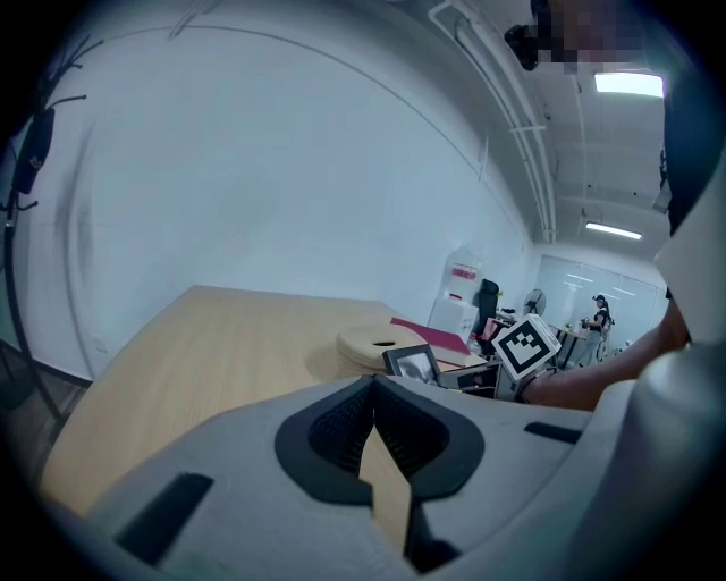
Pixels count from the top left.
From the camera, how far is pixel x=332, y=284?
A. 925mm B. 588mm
A. 925mm

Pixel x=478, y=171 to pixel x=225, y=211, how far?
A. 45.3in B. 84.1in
B. 84.1in

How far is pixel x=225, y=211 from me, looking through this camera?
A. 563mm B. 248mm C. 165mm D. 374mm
A. 563mm

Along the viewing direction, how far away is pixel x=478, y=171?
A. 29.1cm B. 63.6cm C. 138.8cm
C. 138.8cm

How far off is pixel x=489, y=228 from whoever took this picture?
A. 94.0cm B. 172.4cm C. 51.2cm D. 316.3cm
B. 172.4cm

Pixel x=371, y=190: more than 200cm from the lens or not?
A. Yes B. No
B. No

